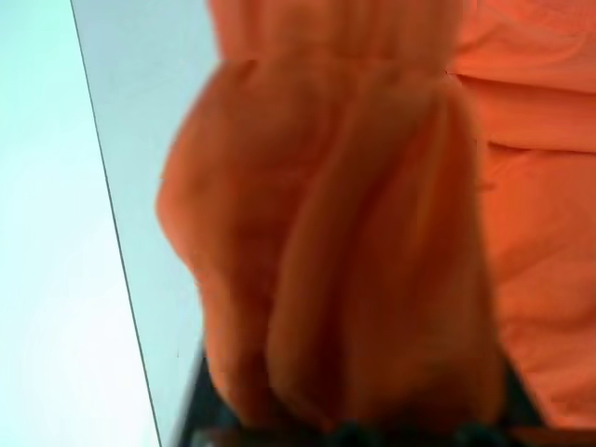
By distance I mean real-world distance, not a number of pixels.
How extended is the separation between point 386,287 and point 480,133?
0.155 m

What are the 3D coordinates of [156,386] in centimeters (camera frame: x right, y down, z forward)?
(-9.6, 11.2, 25.1)

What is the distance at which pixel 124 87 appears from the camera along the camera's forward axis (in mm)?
323

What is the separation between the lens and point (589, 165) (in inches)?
7.16

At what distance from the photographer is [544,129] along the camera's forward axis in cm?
19.0

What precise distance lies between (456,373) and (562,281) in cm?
13.2

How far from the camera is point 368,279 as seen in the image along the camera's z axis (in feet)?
0.284

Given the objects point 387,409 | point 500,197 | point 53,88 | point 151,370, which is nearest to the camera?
point 387,409

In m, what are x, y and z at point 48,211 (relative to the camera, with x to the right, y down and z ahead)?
(-0.218, -0.012, 0.321)

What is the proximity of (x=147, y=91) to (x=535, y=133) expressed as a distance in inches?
11.40

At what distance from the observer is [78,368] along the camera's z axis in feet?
0.904

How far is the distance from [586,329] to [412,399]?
5.76 inches

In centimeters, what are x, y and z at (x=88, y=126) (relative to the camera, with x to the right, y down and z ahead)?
(-18.7, -9.0, 32.8)

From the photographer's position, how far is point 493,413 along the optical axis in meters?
0.073

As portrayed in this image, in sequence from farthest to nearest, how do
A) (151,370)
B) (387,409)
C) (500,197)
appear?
(151,370), (500,197), (387,409)

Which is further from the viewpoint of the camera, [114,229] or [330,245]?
[114,229]

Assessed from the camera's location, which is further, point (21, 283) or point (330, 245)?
point (21, 283)

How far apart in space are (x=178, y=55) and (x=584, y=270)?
321 millimetres

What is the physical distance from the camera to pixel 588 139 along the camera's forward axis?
0.183m

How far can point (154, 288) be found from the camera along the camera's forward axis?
26.9 centimetres

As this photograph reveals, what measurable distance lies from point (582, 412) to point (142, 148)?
0.325 metres

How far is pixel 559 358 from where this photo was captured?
6.67 inches
